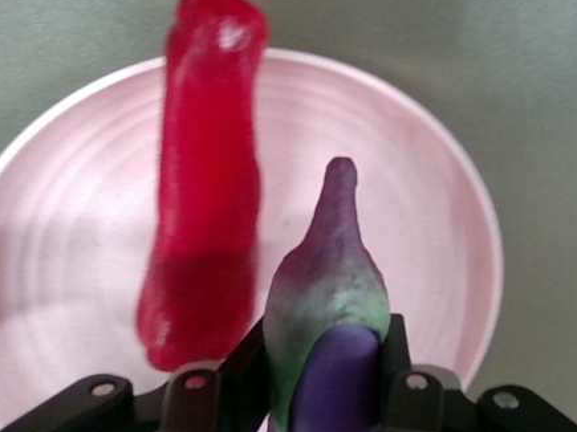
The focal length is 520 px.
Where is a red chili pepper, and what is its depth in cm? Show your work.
Location: (195, 301)
Edge pixels: (160, 173), (259, 184)
Span in the image = sqrt((259 - 160)^2 + (184 - 173)^2) = 100 px
True span: about 3.0 cm
Distance = focal length * true span / span in the image = 520 * 3.0 / 100 = 15.6 cm
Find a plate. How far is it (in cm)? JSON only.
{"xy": [55, 235], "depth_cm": 18.7}
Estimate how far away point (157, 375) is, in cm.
21.3
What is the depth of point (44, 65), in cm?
17.9
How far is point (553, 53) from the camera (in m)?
0.216
